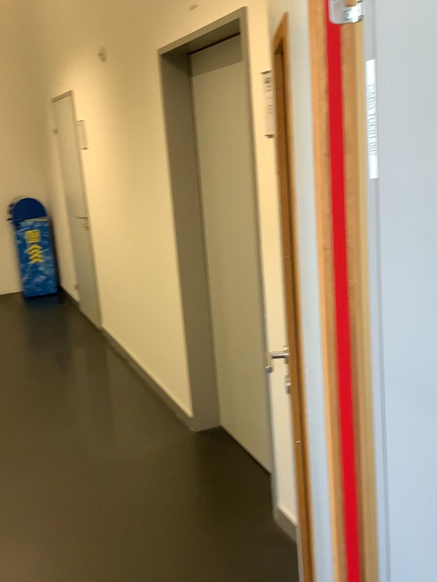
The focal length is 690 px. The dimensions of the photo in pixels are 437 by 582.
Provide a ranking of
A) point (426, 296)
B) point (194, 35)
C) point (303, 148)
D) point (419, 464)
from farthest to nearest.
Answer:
point (194, 35) → point (303, 148) → point (419, 464) → point (426, 296)

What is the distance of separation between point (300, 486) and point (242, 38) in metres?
1.64

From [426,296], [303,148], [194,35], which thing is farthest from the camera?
[194,35]

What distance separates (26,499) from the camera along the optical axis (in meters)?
3.19

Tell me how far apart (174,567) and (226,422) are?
1.19 m

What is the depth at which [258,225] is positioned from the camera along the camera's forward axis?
264 centimetres

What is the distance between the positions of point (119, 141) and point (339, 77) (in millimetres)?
3606

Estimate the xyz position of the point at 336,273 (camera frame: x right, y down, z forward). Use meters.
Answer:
(0.15, -0.02, 0.91)

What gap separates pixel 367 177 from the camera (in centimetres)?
81

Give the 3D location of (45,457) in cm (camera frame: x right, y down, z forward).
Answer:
(-91, 88, 361)

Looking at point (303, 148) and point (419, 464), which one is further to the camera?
point (303, 148)

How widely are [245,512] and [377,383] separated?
2266 mm

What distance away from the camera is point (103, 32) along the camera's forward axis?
4273 millimetres

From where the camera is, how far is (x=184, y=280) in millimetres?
3673

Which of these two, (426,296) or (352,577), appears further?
(352,577)

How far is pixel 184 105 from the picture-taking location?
345 cm

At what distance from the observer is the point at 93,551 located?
2.75m

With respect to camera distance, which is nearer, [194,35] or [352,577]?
[352,577]

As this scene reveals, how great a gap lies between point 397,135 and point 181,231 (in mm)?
2897

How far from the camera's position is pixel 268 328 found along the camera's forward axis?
2654 millimetres

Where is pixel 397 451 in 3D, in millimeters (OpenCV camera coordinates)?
(217, 194, 834)

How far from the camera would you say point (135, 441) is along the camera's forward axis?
12.3 ft

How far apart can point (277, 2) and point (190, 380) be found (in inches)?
112
